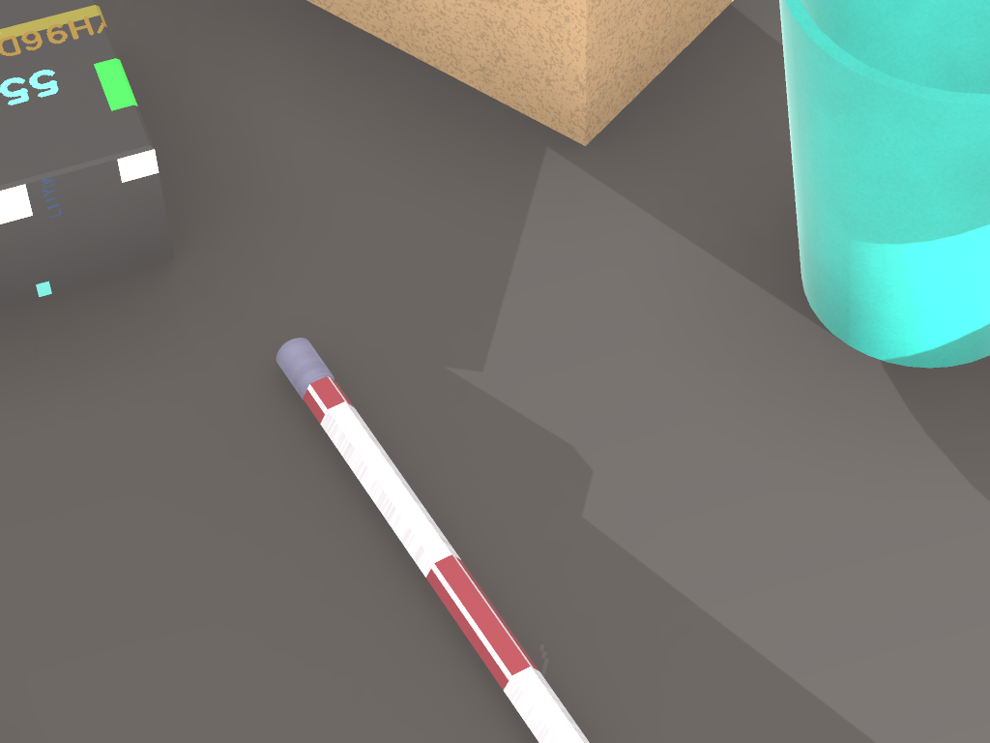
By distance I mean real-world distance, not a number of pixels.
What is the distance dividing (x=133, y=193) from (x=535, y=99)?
101mm

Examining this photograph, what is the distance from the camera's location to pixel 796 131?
0.52m

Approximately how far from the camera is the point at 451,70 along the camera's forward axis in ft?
1.99

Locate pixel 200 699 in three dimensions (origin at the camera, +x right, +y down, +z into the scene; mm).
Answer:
(-59, 65, 499)

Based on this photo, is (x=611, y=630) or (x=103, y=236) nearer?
(x=611, y=630)

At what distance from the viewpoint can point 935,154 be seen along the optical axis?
0.48 m

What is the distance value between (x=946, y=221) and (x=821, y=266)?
4.3cm

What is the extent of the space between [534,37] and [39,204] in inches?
4.72

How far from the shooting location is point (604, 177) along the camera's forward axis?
58.6 cm

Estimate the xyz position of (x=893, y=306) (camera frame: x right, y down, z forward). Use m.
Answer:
(0.084, -0.014, 0.531)

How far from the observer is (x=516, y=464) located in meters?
0.53

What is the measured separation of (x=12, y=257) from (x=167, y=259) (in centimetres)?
3.7

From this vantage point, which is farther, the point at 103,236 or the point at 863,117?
the point at 103,236

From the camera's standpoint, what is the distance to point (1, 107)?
1.813ft

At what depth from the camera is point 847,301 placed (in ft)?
1.77

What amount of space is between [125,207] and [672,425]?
5.12 inches

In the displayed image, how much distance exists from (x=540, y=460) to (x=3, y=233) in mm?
128

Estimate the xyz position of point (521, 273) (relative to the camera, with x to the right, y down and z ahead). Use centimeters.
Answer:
(0.6, -2.2, 56.8)

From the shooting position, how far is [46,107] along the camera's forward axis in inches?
21.74

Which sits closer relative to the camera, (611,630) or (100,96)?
(611,630)

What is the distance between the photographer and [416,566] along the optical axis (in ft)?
1.70
